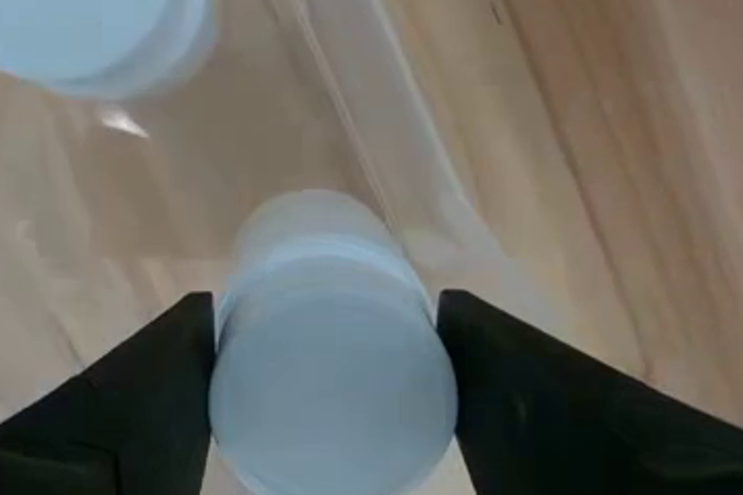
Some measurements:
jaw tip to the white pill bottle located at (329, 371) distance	1.8 centimeters.
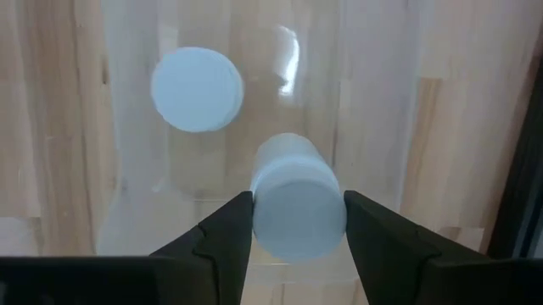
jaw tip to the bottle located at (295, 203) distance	0.7 centimeters.
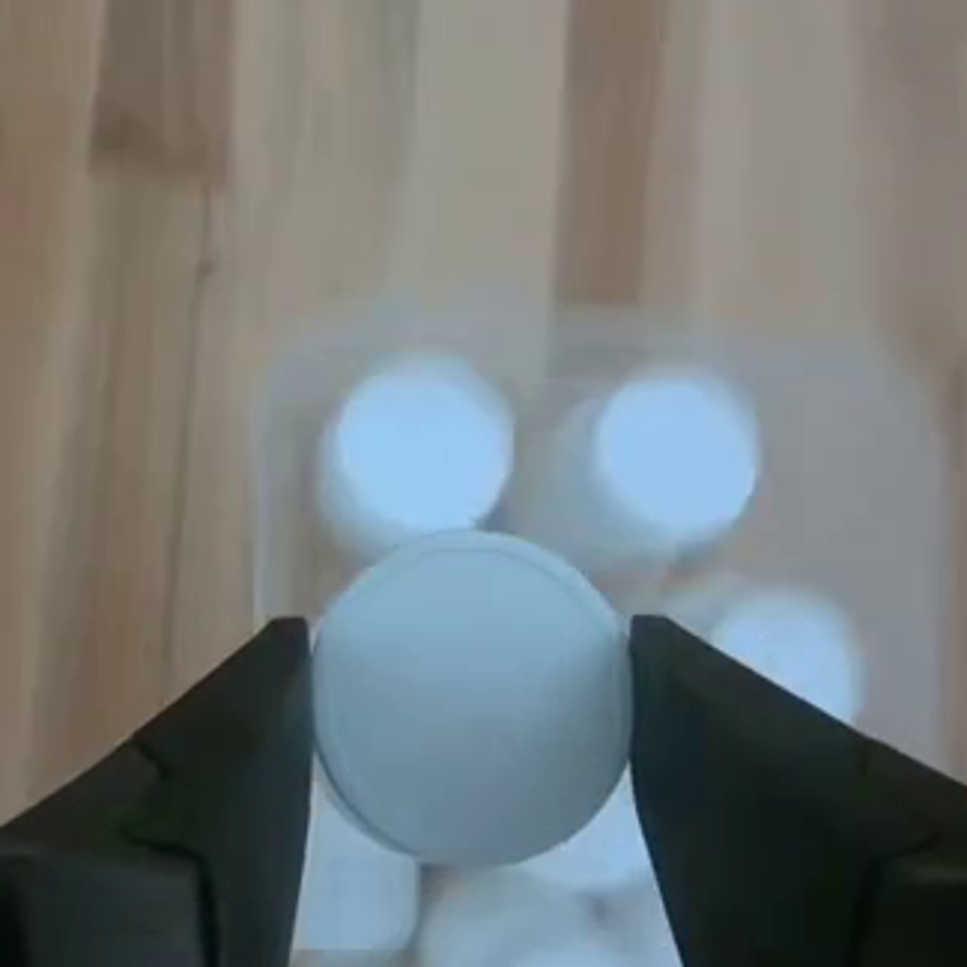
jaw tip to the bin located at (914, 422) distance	23.3 centimeters.
